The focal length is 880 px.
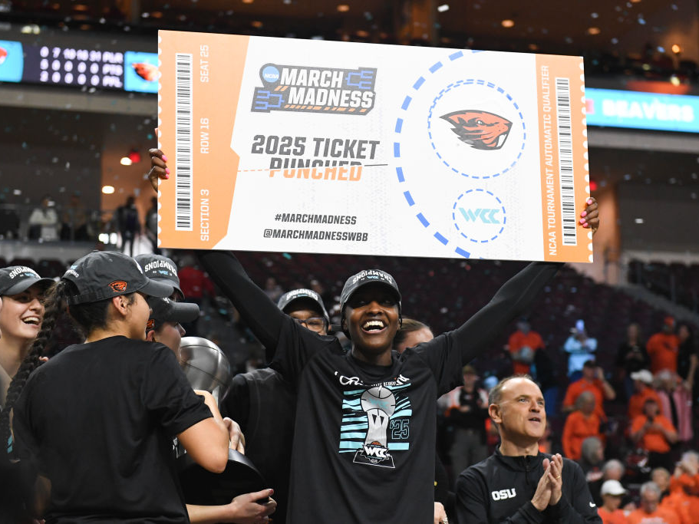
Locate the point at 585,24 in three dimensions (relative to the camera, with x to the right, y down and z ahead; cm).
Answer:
(484, -489, 1811)

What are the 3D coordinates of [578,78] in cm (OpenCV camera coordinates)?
(79, -64, 305)

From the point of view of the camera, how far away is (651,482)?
21.9ft

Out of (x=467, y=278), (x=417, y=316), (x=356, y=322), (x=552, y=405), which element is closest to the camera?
(x=356, y=322)

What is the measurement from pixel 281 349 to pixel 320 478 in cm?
40

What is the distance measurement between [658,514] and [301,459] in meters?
5.12

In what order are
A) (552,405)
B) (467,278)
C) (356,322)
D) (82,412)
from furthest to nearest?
(467,278) → (552,405) → (356,322) → (82,412)

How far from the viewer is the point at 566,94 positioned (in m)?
3.04

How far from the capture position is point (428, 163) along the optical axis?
2.92 m

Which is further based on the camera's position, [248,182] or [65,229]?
[65,229]

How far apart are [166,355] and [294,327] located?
0.57 m

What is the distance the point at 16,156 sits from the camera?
656 inches

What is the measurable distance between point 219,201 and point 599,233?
17222 millimetres

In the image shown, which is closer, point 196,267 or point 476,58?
point 476,58

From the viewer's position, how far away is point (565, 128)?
3.02m

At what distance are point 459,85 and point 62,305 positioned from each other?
150cm

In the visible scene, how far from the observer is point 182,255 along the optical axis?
12711mm

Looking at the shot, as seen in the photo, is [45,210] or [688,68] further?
[688,68]

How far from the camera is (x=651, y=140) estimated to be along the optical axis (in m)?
16.0

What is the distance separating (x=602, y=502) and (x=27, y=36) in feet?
36.0

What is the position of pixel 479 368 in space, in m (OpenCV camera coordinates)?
(1.54, 1.27, 10.47)

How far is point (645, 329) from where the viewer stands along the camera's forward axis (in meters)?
13.4

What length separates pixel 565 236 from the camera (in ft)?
9.68
